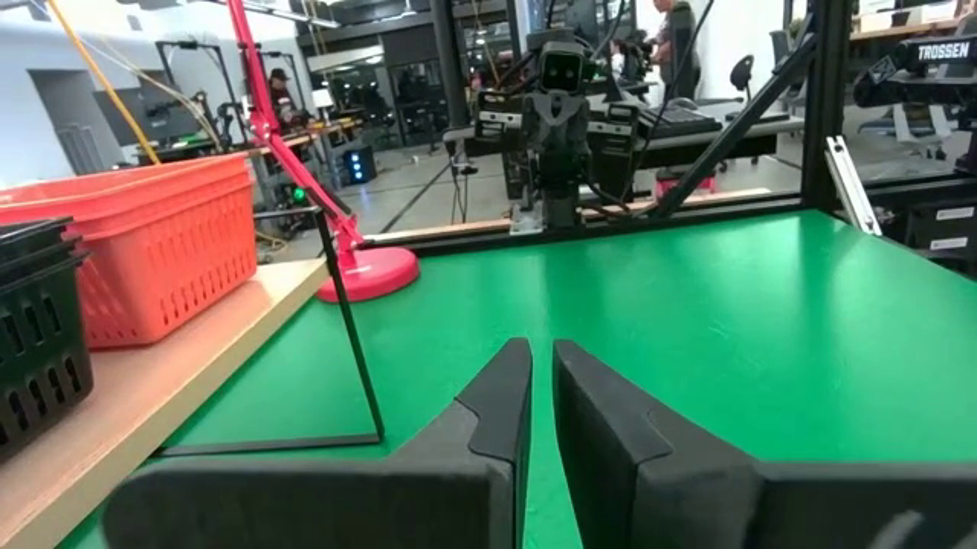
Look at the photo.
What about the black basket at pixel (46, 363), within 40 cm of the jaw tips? Yes.
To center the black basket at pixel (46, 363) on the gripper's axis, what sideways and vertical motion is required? Left: 16.1 cm, down: 2.8 cm.
